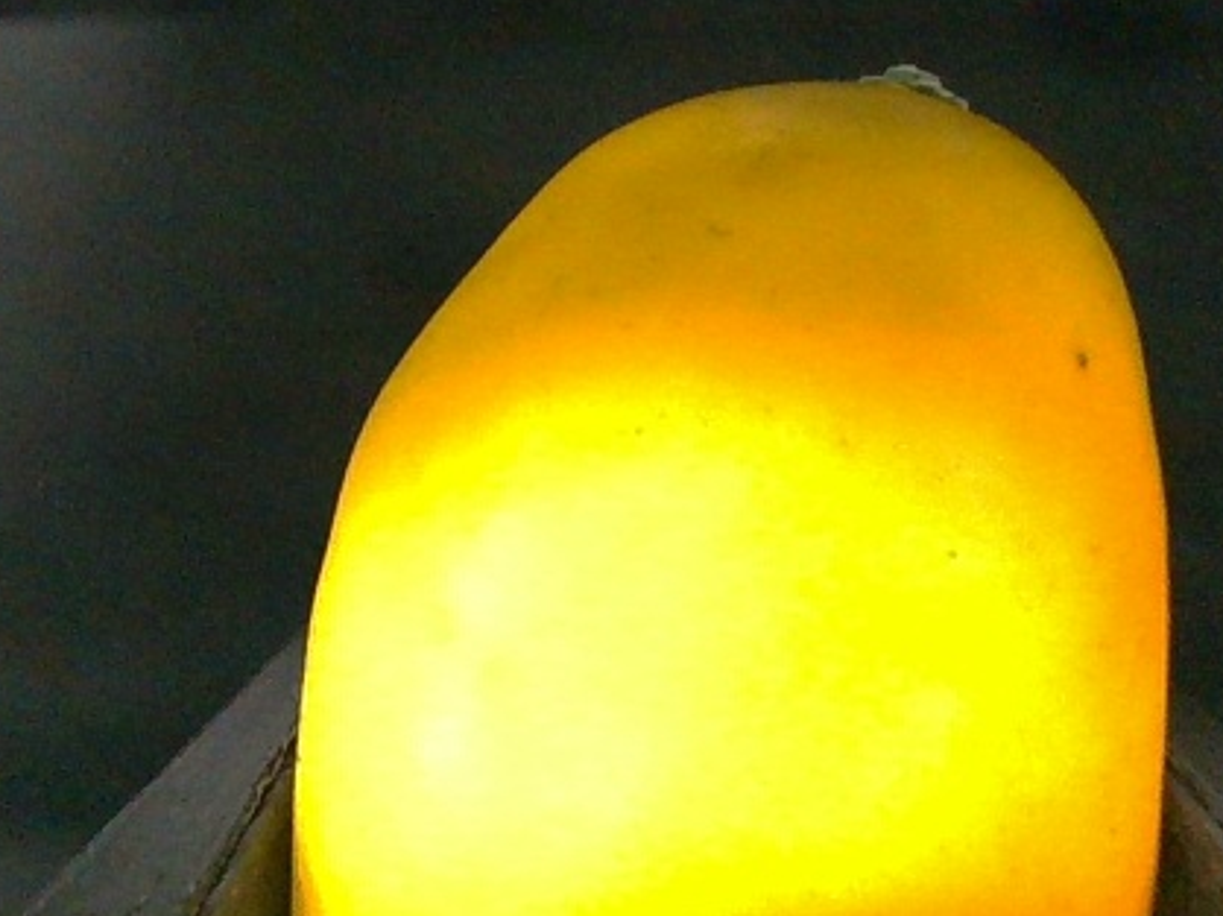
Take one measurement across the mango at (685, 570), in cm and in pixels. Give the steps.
True size ~ 5.3 cm
Endpoints: (323, 570), (1163, 570)
Apparent size = 1163 - 323 = 840 px
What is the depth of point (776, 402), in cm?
6.7
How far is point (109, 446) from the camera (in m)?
0.45
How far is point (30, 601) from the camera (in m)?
0.43
